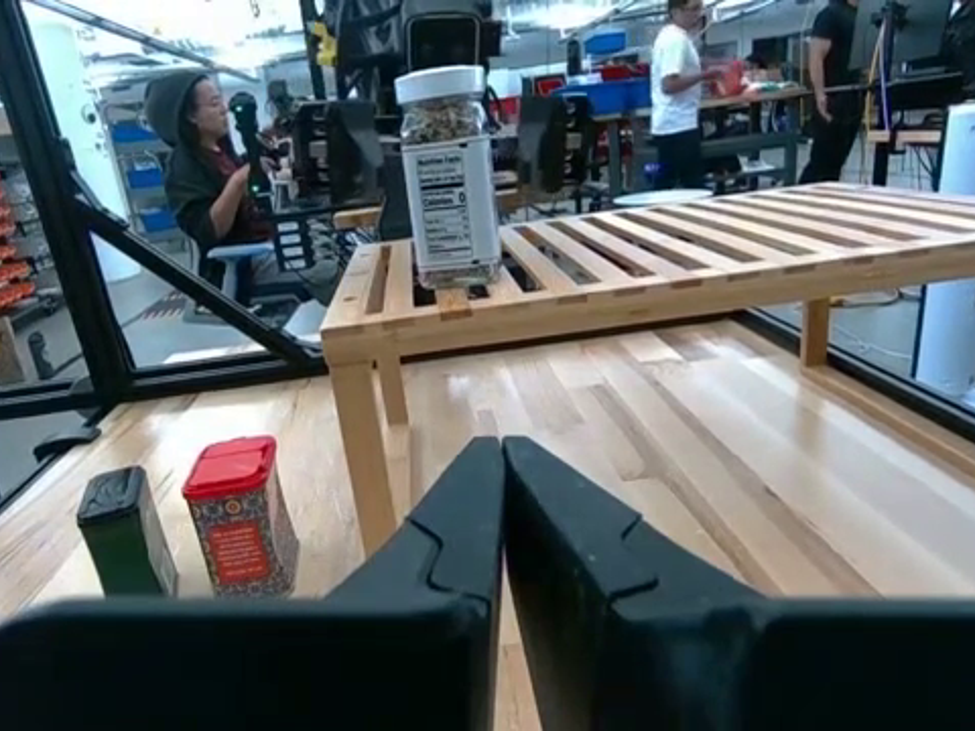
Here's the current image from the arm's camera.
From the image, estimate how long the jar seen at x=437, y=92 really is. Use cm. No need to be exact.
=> 11 centimetres
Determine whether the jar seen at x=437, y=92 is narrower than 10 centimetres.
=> yes
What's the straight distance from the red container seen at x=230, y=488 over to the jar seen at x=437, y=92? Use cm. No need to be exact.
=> 24 centimetres
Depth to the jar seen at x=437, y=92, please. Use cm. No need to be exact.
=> 34 centimetres
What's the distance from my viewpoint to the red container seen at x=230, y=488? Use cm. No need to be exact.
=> 36 centimetres
